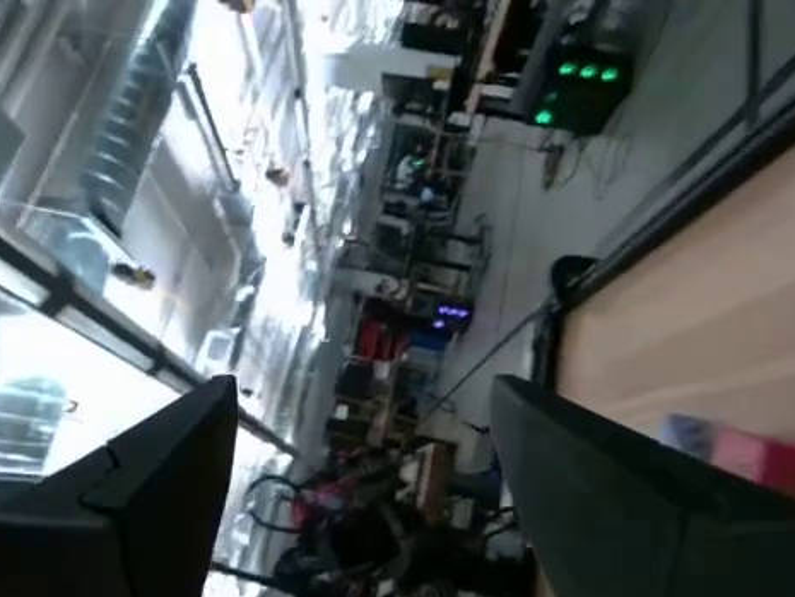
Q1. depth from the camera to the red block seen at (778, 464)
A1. 11.9 inches

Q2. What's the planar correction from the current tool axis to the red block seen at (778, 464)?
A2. right: 9.6 inches, then down: 5.3 inches

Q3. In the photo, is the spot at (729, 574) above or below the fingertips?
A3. below

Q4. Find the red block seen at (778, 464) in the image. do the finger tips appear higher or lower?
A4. higher

